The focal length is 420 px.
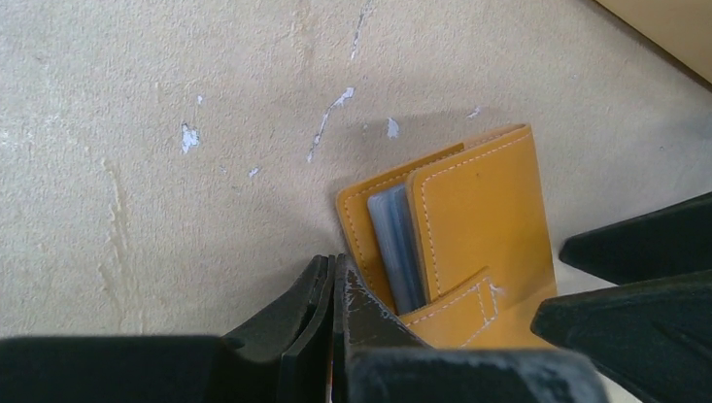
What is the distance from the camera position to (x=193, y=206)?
13.5 cm

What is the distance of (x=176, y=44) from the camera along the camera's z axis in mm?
126

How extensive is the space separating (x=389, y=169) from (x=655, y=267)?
4.79 inches

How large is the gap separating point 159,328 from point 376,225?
3.11 inches

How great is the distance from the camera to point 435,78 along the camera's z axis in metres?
0.159

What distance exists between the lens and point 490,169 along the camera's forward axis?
0.463 feet

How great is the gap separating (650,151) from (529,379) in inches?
8.89

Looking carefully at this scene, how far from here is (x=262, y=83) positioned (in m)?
0.137

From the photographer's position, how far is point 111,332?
0.131 metres

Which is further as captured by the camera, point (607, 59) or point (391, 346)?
point (607, 59)

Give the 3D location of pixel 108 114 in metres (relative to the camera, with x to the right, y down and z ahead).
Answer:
(-0.073, -0.026, 0.122)

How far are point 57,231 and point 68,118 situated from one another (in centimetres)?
3.3

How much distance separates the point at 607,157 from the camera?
198 mm

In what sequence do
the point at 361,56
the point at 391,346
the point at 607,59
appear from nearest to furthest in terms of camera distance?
1. the point at 391,346
2. the point at 361,56
3. the point at 607,59

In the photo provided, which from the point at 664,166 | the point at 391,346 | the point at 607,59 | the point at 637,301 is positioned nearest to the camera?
the point at 391,346

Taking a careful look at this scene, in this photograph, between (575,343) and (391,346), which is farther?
(575,343)

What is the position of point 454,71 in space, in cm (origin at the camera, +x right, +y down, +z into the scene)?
(3.8, -5.1, 16.1)

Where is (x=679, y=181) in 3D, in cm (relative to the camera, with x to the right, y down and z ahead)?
(17.2, -1.1, 21.9)

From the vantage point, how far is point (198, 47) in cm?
12.8

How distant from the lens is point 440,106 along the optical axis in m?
0.161

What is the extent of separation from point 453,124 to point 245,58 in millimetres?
82

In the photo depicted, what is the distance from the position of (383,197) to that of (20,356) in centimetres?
11.3
